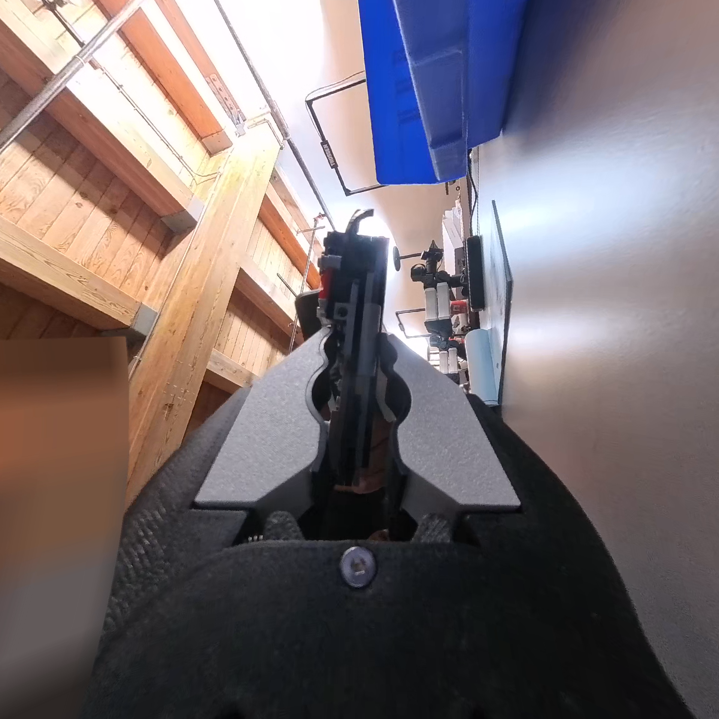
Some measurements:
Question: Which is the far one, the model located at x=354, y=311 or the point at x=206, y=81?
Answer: the point at x=206, y=81

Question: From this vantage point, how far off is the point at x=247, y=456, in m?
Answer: 0.073 m

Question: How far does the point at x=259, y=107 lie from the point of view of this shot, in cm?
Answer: 346.5 cm

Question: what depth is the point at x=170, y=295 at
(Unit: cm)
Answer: 247.0 cm

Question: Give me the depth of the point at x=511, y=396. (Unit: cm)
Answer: 27.0 cm

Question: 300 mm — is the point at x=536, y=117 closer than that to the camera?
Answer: yes

